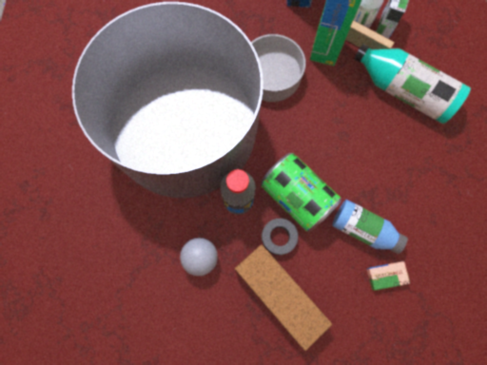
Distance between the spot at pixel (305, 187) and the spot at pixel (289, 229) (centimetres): 8.0
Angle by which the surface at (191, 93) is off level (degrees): 0
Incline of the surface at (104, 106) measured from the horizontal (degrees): 88
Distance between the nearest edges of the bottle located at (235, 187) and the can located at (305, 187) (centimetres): 1.4
